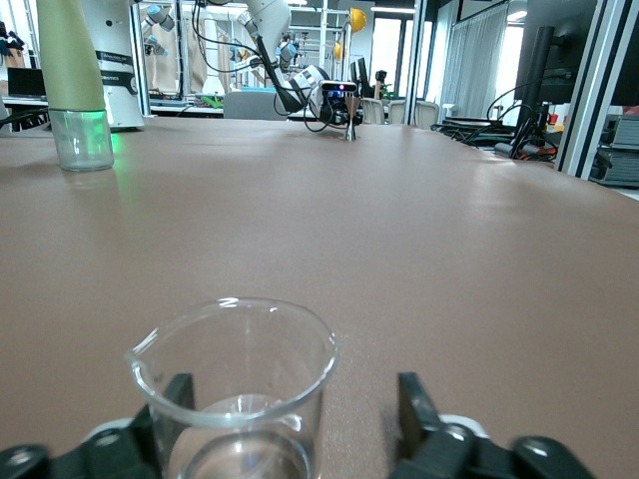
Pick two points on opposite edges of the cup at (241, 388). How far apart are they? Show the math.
Actual span ≈ 6.9 cm
Edge pixels: (139, 388), (323, 388)
Span in pixels = 323 - 139 = 184 px
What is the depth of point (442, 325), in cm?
21.6
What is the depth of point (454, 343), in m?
0.201
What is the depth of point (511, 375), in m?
0.179
